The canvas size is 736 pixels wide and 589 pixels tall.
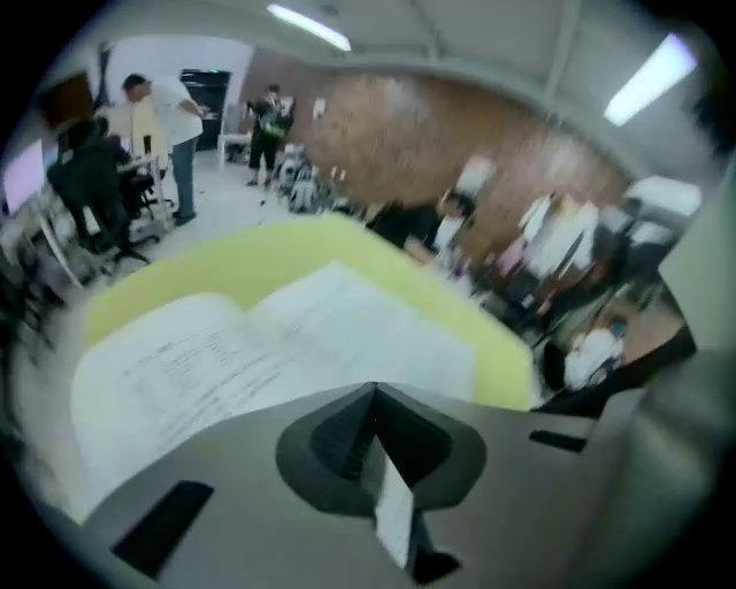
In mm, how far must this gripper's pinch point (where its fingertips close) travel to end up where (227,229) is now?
2322

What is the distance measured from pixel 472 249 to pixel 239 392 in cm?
256.0

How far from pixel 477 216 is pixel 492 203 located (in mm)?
253

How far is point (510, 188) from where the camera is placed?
5.006 ft

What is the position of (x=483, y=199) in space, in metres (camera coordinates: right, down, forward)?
(1.358, -1.198, 1.765)

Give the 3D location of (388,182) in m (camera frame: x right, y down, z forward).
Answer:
(0.231, -1.735, 2.349)

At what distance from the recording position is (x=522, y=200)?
1499 mm

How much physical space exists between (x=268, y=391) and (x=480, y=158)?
2665mm

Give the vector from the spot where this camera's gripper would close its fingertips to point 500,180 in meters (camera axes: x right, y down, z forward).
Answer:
(1.501, -1.436, 1.439)

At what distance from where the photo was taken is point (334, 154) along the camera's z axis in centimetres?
260.7

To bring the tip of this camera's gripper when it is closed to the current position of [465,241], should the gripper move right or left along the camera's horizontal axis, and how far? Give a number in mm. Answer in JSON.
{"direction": "right", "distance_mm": 1226}

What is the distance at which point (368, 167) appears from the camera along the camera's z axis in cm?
240.2

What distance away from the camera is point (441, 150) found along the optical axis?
1769 mm

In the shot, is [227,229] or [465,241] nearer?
[227,229]

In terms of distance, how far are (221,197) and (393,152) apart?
9.282 ft

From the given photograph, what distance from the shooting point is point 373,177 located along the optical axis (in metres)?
2.44

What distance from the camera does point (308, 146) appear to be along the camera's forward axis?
9.159ft

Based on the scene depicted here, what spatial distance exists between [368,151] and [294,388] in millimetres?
3200

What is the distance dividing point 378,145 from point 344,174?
79.9 centimetres

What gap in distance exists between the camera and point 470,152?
1.59m

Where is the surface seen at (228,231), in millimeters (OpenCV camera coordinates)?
(-1580, -715, 1520)

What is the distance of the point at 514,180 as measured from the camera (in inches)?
57.26
